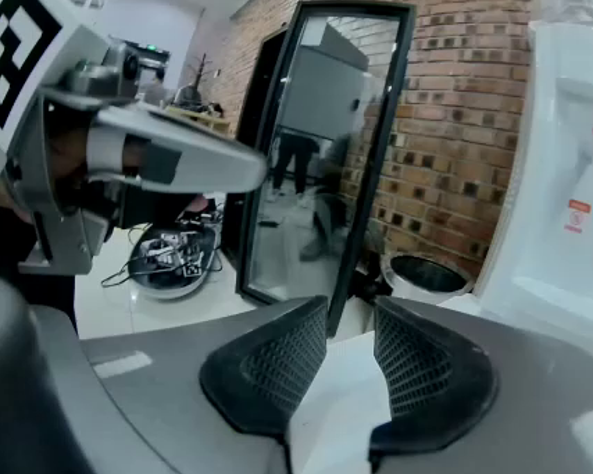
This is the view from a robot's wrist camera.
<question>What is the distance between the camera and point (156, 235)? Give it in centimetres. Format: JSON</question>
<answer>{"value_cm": 84.5}</answer>
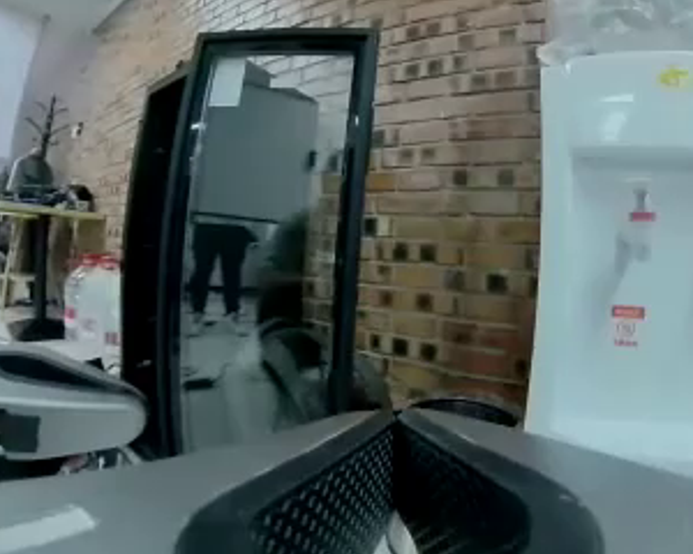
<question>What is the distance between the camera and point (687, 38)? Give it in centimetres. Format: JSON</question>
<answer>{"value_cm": 22.5}</answer>
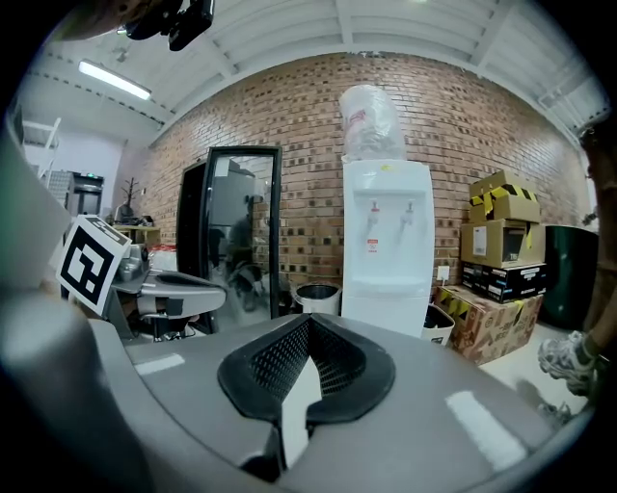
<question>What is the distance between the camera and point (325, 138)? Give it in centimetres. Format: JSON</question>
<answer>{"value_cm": 86.5}</answer>
